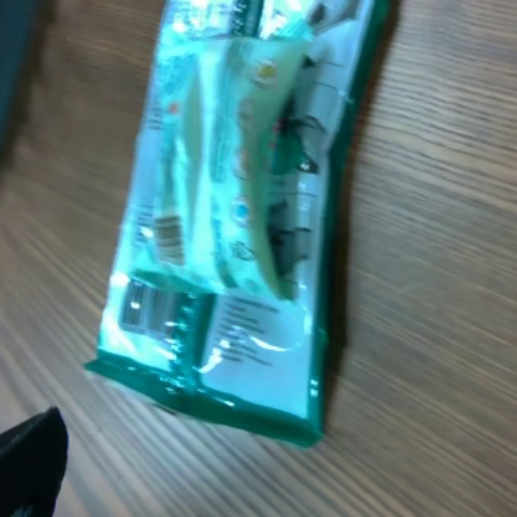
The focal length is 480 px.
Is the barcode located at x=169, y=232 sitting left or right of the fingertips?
left
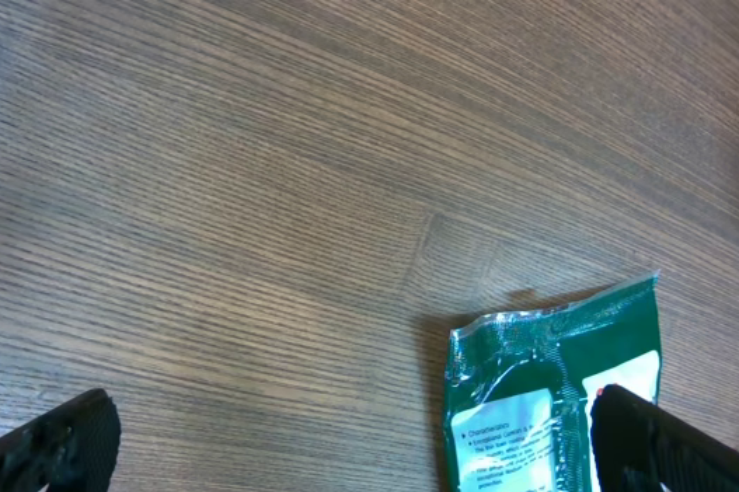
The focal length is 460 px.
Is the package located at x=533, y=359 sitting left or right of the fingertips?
right
